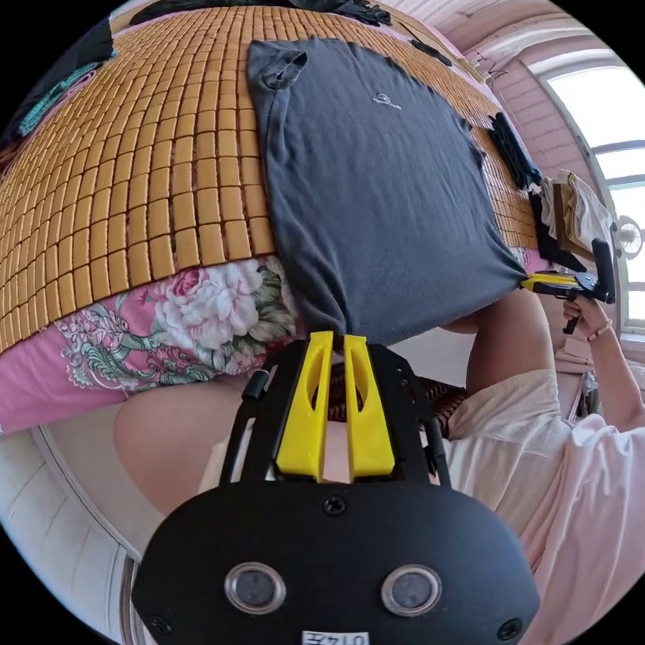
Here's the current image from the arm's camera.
which farther the point at (497, 475) vs the point at (522, 363) = point at (522, 363)
depth to the point at (302, 166) (cm) = 20.4
sensor-to-point at (336, 179) distance (cm) = 21.8
closest between the point at (188, 385) and the point at (432, 263) = point at (188, 385)
the pink floral sheet at (198, 317) ↔ the point at (522, 363) distance (cm) = 47.3
the pink floral sheet at (198, 317) depth (from camera) (cm) = 17.8
viewer distance to the point at (184, 269) (cm) = 16.8
